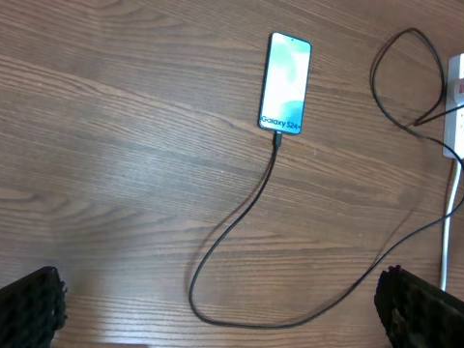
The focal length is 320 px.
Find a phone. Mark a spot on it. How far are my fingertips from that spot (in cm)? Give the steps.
Where the fingertips would meet: at (211, 285), depth ~ 9.5 cm
Phone: at (289, 51), depth ~ 50.3 cm
Ahead = object depth - fingertip depth = 50.3 - 9.5 = 40.8 cm
Right of the fingertips ~ 12.1 cm
Down from the fingertips ~ -23.1 cm
Distance = sqrt(ahead**2 + right**2 + down**2) = sqrt(40.8**2 + 12.1**2 + (-23.1)**2) = 48.4 cm
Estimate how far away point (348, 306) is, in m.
0.55
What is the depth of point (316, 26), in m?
0.53
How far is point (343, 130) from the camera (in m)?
0.55
